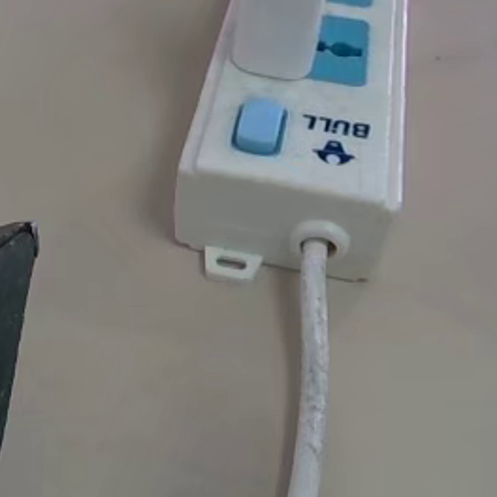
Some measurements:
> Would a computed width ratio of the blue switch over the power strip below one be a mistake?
no
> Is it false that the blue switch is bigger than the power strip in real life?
yes
